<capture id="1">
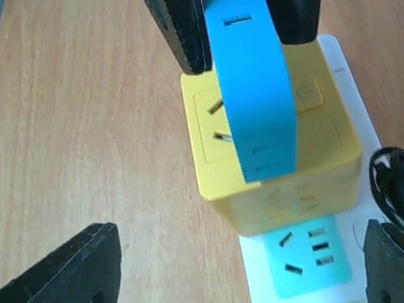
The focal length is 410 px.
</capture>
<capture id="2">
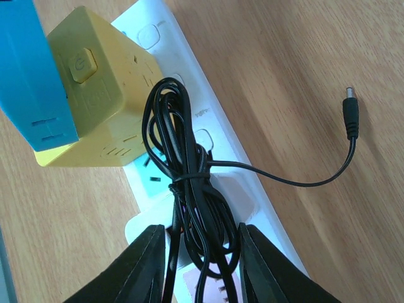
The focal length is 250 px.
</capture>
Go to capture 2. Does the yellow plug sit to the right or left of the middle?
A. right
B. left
B
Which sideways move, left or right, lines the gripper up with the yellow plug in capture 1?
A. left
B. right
B
